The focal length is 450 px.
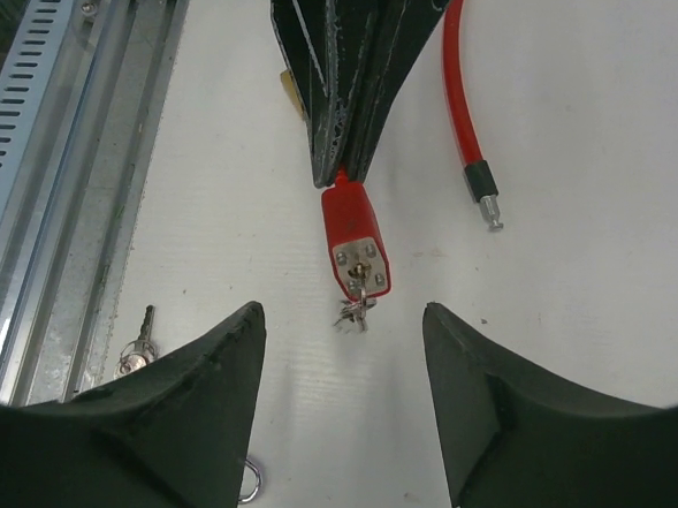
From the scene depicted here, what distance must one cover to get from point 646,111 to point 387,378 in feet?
0.95

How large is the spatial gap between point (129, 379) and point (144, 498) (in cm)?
2.4

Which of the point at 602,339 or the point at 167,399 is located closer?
the point at 167,399

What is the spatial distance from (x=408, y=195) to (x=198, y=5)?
23.6 centimetres

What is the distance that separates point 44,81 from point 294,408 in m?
0.31

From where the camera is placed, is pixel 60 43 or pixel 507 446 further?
pixel 60 43

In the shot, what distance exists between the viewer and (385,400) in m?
0.26

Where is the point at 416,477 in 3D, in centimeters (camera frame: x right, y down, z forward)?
(4.4, 12.7, 25.0)

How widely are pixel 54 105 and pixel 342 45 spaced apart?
287 millimetres

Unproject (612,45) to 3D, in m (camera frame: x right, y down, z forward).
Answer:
(0.226, -0.172, 0.363)

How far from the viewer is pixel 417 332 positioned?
27.9cm

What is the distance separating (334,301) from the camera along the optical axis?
28.5 cm

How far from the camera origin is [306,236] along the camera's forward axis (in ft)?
0.98

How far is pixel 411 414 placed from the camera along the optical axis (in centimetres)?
26.2

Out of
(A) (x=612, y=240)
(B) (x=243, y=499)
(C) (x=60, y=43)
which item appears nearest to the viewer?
(B) (x=243, y=499)

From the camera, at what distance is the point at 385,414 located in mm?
262

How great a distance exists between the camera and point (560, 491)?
5.9 centimetres

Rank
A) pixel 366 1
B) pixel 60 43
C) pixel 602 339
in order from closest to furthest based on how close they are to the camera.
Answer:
pixel 366 1 → pixel 602 339 → pixel 60 43

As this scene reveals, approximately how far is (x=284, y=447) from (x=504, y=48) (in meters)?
0.34

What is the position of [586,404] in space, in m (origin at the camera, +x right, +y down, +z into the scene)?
(0.038, 0.023, 0.066)

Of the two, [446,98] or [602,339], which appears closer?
[602,339]

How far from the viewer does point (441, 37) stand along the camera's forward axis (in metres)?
0.36

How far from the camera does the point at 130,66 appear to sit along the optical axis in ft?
1.15
